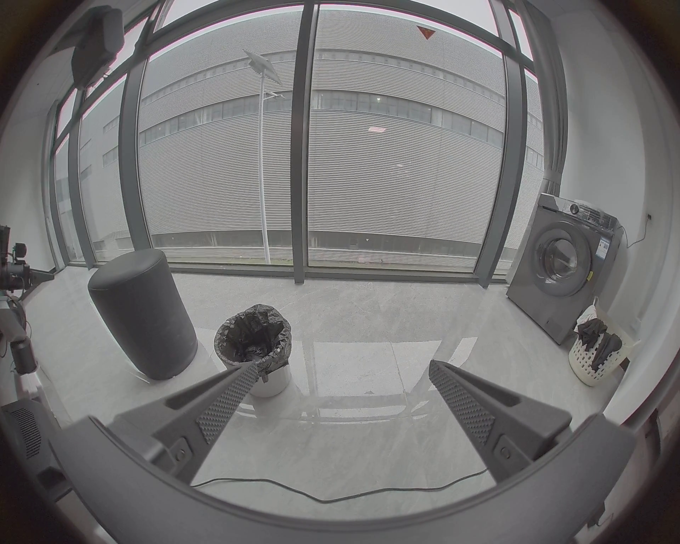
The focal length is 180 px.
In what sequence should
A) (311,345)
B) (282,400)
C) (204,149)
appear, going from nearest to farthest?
(282,400) → (311,345) → (204,149)

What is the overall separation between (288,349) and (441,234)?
1291 millimetres

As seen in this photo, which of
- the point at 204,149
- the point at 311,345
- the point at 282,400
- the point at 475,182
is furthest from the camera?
the point at 475,182

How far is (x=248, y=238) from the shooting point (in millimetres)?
1226

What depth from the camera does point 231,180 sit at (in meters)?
1.022

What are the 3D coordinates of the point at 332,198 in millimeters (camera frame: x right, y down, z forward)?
(-52, -475, 1121)

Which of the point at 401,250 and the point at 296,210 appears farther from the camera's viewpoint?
the point at 401,250

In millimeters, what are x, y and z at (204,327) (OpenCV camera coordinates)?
(-703, 279, 792)

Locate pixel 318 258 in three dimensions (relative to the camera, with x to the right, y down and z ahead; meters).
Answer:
(-0.158, -0.108, 1.313)

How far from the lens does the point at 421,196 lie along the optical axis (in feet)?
3.686

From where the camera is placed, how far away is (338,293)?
3.784 feet

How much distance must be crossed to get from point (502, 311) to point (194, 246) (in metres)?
2.381

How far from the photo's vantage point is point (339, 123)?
2.953 feet

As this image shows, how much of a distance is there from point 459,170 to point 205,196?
178.2 cm

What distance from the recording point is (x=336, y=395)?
57.7 centimetres

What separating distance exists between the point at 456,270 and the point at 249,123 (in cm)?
187.5

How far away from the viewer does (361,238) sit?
1.254 m

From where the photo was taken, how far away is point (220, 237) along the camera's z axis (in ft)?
3.962

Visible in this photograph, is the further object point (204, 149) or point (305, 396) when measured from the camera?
point (204, 149)

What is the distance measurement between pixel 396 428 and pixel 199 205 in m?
1.678

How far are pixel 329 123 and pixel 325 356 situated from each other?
1.247 meters

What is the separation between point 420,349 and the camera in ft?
2.522
